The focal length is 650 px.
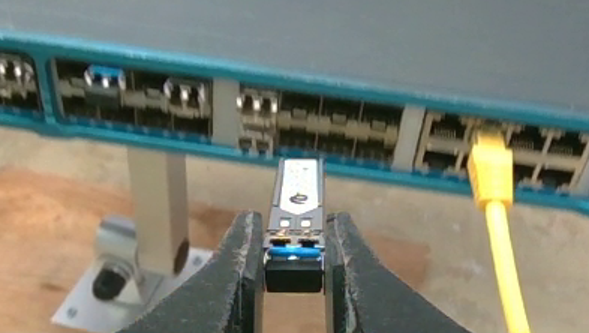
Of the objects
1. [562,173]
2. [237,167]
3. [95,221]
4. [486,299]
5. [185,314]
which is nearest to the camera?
[185,314]

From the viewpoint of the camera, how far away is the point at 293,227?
14.5 centimetres

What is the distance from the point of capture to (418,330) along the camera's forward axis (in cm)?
8.6

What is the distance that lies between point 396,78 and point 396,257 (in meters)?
0.340

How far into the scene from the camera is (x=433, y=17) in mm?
263

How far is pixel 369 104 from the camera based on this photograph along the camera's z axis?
225mm

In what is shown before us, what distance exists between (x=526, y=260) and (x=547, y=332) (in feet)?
0.237

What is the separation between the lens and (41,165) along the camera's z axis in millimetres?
681

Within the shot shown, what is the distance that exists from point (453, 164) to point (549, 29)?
7.8 centimetres

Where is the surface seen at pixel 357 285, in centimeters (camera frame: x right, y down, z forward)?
(1.0, 2.0, 10.7)

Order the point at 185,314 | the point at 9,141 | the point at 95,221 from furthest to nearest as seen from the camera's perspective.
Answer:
the point at 9,141 → the point at 95,221 → the point at 185,314

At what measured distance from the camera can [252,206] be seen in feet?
2.003

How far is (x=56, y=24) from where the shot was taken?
0.233m

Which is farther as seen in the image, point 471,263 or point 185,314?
point 471,263

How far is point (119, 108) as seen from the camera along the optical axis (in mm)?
243

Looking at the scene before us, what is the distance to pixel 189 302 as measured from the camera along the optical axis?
3.86 inches

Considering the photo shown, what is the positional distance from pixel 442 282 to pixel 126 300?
0.821 feet

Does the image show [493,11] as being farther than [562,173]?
Yes

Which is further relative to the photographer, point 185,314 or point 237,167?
point 237,167

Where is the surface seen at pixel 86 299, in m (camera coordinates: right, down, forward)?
(-0.165, 0.105, 0.518)

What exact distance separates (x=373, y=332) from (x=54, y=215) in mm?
570

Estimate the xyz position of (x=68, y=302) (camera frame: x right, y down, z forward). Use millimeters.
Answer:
(-179, 107, 518)

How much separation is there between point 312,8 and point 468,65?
67 mm
